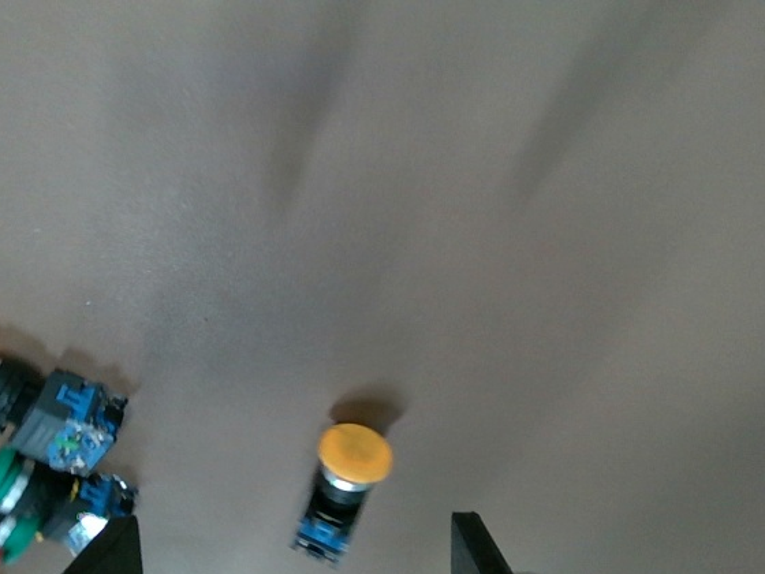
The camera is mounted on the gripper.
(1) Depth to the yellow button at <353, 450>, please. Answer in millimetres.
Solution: 268 mm
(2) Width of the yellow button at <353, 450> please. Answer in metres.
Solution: 0.038 m
